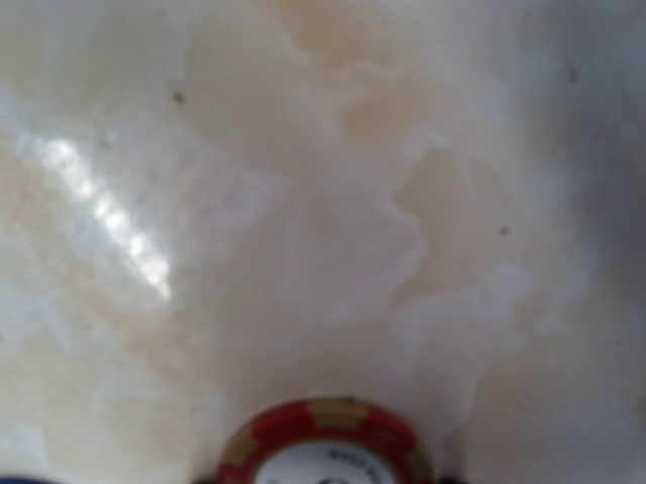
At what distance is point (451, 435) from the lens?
0.09m

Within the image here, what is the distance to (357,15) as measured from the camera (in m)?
0.07

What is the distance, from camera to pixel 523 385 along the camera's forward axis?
0.08 m

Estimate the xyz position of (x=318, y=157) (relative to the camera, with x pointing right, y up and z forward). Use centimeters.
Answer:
(0.0, 1.2, 7.1)

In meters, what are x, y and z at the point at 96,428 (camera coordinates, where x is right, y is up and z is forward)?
(-0.041, -0.034, 0.087)

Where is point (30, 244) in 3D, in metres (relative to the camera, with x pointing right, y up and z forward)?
(-0.045, 0.000, 0.075)

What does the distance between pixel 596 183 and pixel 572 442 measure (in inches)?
2.00

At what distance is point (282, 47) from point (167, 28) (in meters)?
0.02

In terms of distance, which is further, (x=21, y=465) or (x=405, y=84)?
(x=21, y=465)

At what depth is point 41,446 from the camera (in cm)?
8.9

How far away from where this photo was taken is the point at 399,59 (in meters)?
0.07

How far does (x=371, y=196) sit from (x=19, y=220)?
55 millimetres

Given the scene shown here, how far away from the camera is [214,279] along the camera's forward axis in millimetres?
77

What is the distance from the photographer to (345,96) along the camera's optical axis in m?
0.07

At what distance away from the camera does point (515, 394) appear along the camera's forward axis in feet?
0.28

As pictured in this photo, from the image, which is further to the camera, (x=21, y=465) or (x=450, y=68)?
(x=21, y=465)

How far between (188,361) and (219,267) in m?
0.02

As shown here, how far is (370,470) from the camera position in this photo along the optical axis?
0.286 feet

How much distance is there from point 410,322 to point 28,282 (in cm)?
6.2
